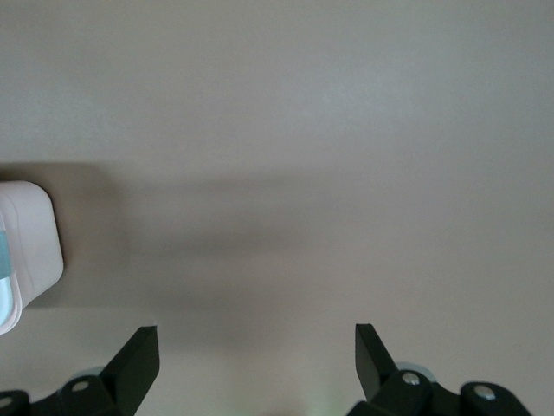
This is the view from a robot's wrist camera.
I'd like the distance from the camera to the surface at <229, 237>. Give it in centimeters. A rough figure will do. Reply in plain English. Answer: The surface at <229, 237> lies at roughly 58cm from the camera.
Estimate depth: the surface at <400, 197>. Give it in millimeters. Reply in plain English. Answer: The surface at <400, 197> appears at a camera distance of 545mm.
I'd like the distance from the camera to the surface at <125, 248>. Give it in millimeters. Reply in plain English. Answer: The z-distance from the camera to the surface at <125, 248> is 600mm.
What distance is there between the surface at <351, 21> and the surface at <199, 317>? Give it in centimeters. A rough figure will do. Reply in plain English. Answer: Taking depth into account, the surface at <351, 21> and the surface at <199, 317> are 56cm apart.
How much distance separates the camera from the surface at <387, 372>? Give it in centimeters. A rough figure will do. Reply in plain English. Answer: The surface at <387, 372> is at a depth of 12cm.
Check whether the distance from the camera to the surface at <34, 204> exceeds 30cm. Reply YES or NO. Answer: YES
